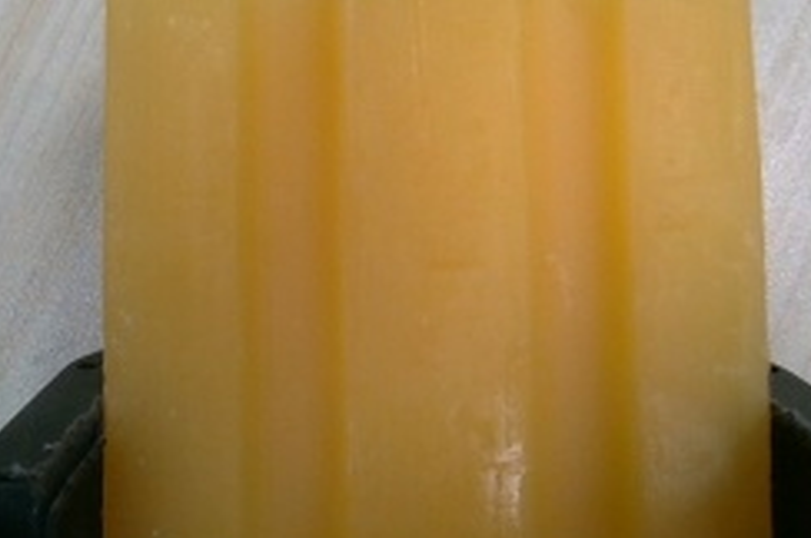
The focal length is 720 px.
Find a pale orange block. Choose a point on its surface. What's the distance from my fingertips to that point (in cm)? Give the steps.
Where the fingertips would meet: pixel (417, 383), depth ~ 11.2 cm
Pale orange block: pixel (437, 353), depth ~ 7.1 cm
Ahead = object depth - fingertip depth = 7.1 - 11.2 = -4.1 cm
Right of the fingertips ~ -0.2 cm
Down from the fingertips ~ -0.5 cm
Total distance = sqrt(ahead**2 + right**2 + down**2) = sqrt((-4.1)**2 + (-0.2)**2 + (-0.5)**2) = 4.1 cm
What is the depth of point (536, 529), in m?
0.07
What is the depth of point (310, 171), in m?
0.07
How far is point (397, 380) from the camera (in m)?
0.07
